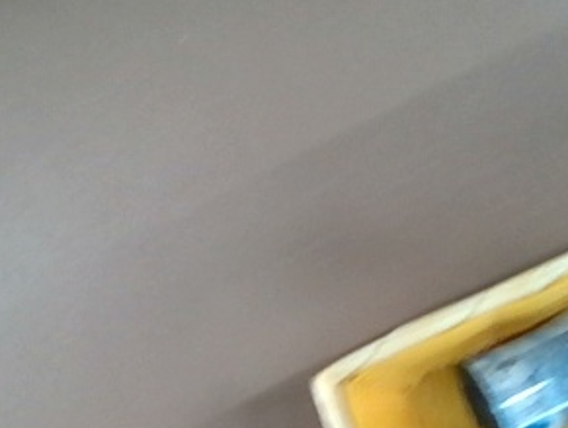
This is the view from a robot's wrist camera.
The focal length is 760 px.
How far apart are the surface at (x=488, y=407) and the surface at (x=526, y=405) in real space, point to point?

approx. 15 millimeters

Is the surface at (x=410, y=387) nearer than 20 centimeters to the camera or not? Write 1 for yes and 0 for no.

0

